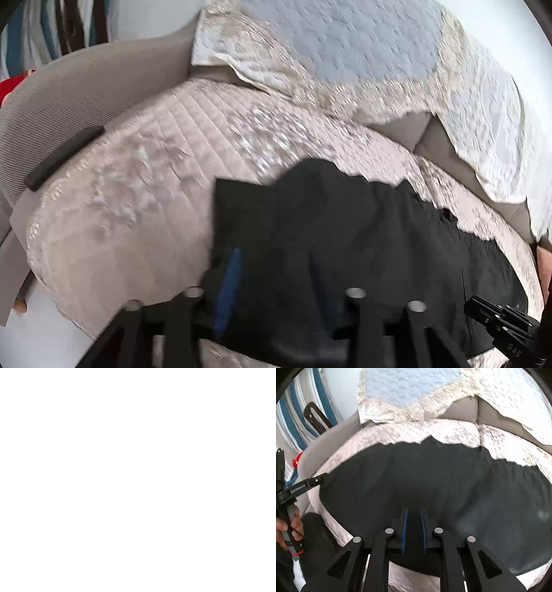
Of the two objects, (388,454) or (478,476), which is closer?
(478,476)

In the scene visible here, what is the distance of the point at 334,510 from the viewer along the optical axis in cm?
19.9

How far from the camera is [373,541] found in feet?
0.227

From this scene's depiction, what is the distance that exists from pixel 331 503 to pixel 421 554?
0.244 m

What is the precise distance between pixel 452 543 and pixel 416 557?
0.100m

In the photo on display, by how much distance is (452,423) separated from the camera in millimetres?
408

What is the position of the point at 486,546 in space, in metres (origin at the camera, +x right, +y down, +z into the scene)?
(0.113, 0.097, 0.112)

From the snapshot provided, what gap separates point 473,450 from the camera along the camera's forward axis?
0.836 feet

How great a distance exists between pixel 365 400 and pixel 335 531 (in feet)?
2.404

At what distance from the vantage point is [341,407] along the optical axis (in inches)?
34.21

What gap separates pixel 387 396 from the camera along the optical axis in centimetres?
42.8

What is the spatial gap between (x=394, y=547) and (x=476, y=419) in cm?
61.1

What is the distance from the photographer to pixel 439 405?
376 millimetres

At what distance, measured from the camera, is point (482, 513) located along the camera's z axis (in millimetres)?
153

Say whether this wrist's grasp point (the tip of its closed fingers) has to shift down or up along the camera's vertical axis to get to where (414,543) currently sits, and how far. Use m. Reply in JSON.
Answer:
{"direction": "down", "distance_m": 0.055}

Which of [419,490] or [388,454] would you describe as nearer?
[419,490]

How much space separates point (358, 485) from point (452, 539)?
23.0cm

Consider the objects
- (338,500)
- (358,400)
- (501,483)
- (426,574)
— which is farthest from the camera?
(358,400)

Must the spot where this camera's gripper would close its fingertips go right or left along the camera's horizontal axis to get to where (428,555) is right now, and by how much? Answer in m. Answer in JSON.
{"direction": "right", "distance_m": 0.022}

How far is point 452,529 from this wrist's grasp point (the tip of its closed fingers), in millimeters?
71

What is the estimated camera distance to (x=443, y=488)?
19.7cm

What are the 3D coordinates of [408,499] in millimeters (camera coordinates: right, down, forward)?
(-8, 30, 194)

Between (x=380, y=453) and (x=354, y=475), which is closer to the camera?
(x=354, y=475)

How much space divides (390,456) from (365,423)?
515mm

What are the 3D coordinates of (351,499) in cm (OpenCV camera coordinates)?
(-13.8, 3.6, 20.8)

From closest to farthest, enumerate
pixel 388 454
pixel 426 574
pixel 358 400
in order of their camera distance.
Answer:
1. pixel 426 574
2. pixel 388 454
3. pixel 358 400

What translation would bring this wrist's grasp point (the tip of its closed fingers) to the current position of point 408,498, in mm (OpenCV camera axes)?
(-9, -8, 66)
